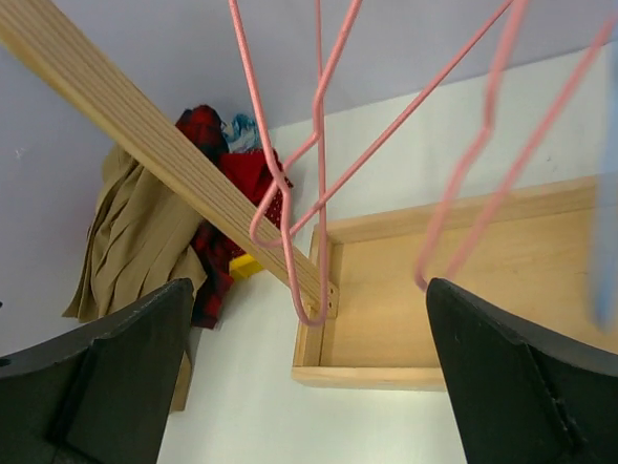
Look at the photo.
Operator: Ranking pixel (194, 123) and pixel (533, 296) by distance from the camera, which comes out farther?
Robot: Pixel (194, 123).
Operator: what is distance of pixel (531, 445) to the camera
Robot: 7.9cm.
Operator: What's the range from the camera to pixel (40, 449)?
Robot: 6.8cm.
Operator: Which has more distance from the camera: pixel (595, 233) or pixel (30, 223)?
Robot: Pixel (30, 223).
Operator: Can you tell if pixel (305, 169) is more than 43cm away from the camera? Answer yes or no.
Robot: Yes.
